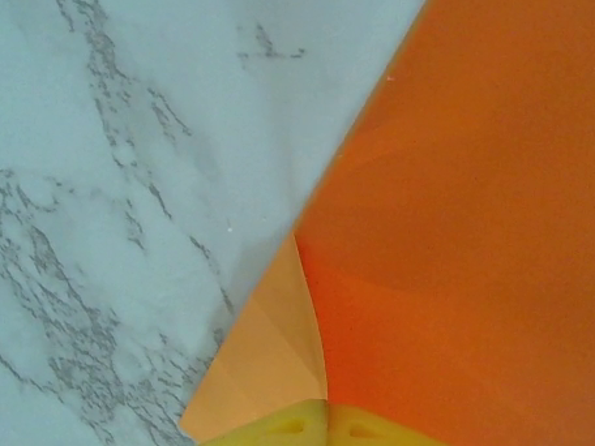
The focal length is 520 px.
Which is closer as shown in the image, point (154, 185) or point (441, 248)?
point (441, 248)

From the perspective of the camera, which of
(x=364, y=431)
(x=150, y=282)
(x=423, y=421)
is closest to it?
(x=364, y=431)

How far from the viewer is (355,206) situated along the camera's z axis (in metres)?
0.101

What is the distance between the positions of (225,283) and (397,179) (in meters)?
0.045

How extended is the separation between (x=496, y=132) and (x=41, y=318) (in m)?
0.122

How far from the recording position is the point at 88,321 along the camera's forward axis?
0.132m

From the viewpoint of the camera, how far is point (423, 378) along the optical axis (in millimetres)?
101

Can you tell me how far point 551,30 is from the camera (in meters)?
0.084

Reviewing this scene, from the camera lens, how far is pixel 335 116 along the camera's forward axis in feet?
0.330

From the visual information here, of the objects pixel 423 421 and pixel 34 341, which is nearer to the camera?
pixel 423 421

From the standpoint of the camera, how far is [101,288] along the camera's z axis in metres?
0.129

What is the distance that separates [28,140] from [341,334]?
0.306 feet

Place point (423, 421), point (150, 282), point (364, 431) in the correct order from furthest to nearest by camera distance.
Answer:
point (150, 282), point (423, 421), point (364, 431)

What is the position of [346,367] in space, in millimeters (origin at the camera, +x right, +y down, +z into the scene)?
(10, 30, 106)

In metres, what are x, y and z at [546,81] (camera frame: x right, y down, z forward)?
(0.042, -0.024, 0.085)

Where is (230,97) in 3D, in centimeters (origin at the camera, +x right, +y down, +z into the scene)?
(-1.4, -2.6, 10.9)

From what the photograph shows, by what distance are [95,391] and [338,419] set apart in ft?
0.261

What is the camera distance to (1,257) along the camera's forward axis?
14.2 centimetres

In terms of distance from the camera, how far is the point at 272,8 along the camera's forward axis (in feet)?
0.339

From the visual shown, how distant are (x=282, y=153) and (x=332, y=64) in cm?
2.0

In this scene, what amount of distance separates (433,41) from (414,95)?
10mm

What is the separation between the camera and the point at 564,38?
0.083 m

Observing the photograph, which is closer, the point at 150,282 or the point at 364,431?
the point at 364,431
